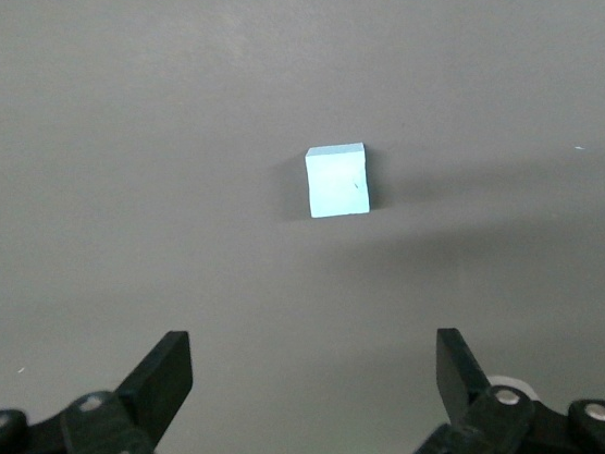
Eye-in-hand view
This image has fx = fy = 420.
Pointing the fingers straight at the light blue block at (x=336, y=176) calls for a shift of 0.5 centimeters to the right and 6.0 centimeters up.
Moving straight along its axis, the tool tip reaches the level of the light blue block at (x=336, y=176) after 24.9 centimeters.
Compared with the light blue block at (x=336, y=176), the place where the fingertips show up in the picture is lower.
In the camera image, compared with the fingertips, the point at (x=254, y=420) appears lower.
